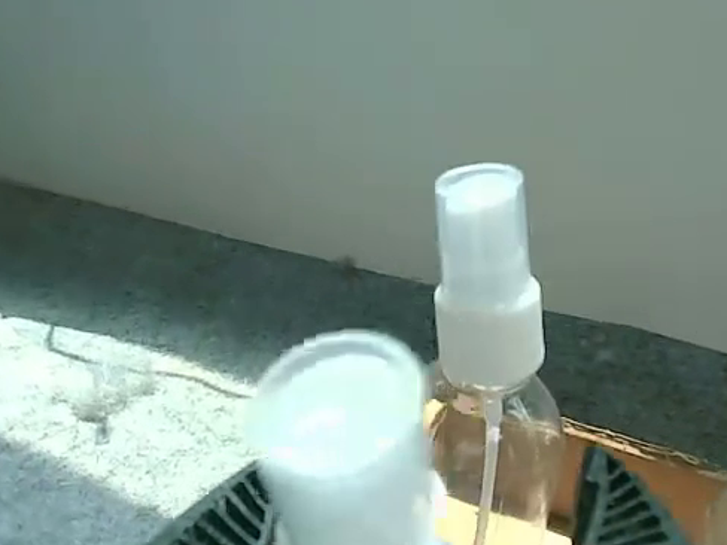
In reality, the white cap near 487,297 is 0.018 m wide.
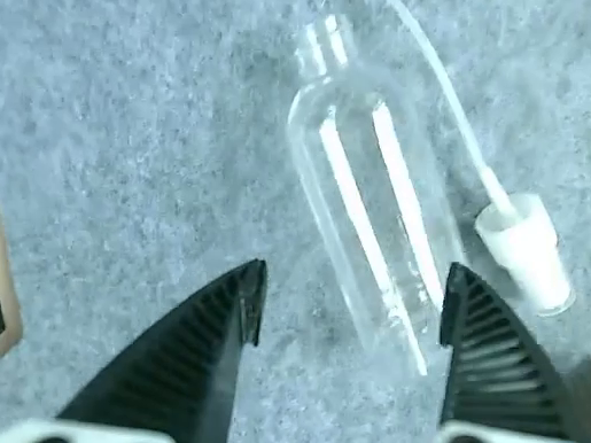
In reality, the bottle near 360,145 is 0.047 m wide.
